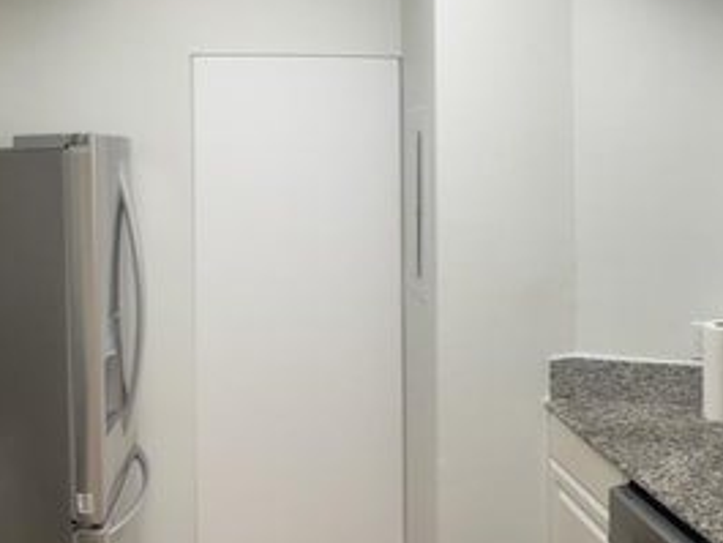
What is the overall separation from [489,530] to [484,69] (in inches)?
54.9

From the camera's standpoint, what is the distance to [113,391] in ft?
7.66

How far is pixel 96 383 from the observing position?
7.03 ft

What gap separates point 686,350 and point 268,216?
1.46m

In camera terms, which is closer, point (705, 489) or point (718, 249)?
point (705, 489)

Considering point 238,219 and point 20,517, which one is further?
point 238,219

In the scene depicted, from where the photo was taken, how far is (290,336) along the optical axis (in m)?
3.04

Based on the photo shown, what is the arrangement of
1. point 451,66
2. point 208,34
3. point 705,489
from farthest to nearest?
point 208,34 > point 451,66 > point 705,489

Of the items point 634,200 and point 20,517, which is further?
point 634,200

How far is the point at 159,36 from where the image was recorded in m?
2.89

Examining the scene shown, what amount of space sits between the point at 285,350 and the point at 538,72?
1323 mm

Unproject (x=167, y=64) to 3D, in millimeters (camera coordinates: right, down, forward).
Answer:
(-694, -744, 2906)

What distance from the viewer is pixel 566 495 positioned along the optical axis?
8.13 feet

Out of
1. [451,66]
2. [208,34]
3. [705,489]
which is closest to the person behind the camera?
[705,489]

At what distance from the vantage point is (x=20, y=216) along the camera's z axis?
6.82 ft

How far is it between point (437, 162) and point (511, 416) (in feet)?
2.65

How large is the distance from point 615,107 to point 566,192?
0.30 meters

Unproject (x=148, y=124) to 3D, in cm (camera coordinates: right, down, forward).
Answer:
(-76, -53, 292)

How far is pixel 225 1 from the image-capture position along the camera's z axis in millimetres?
2895

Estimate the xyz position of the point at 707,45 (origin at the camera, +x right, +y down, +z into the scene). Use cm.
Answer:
(105, -69, 252)

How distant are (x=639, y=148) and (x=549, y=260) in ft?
1.45

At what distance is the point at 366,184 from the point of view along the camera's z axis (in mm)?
3004

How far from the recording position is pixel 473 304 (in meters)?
2.52
